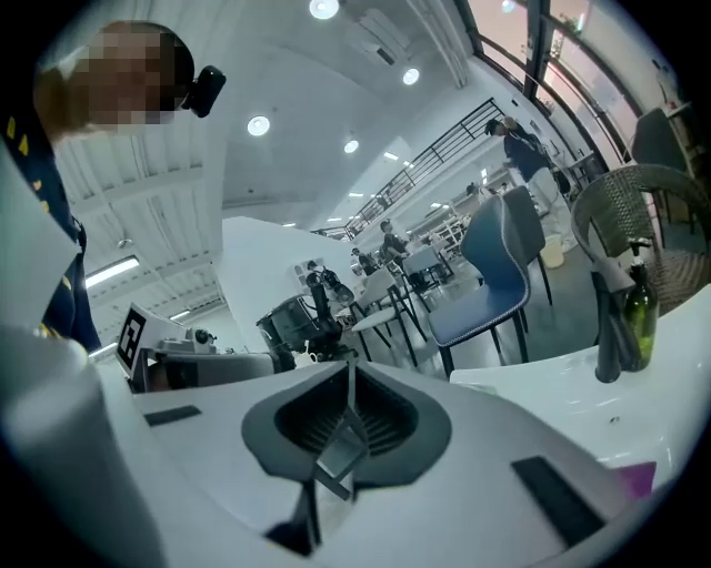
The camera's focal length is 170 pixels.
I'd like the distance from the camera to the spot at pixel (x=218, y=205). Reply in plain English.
The estimated depth of the spot at pixel (x=218, y=205) from the camera is 1.558 m.

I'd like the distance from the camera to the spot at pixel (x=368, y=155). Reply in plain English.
The estimated depth of the spot at pixel (x=368, y=155) from the camera is 4.942 m.

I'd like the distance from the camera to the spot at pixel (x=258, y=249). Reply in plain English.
The estimated depth of the spot at pixel (x=258, y=249) from the camera is 3.048 m.

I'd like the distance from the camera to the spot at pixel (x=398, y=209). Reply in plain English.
The estimated depth of the spot at pixel (x=398, y=209) from the camera is 5.578 m.

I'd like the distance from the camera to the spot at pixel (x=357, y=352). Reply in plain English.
The estimated depth of the spot at pixel (x=357, y=352) from the camera is 1.907 m.

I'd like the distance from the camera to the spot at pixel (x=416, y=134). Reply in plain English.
The estimated depth of the spot at pixel (x=416, y=134) from the camera is 4.333 m.

